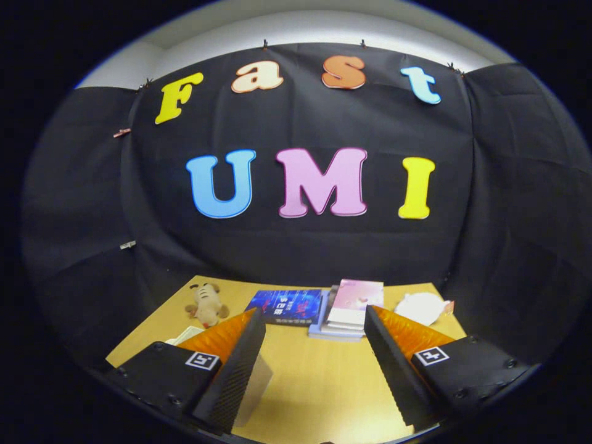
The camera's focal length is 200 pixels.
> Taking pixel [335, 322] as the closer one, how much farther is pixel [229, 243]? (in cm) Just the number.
42.5
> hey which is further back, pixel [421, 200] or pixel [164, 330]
pixel [421, 200]
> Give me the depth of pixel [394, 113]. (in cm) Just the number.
65.4
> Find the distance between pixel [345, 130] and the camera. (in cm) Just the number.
71.1
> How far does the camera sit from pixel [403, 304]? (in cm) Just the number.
51.7
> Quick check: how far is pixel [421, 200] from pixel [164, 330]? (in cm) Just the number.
121.5
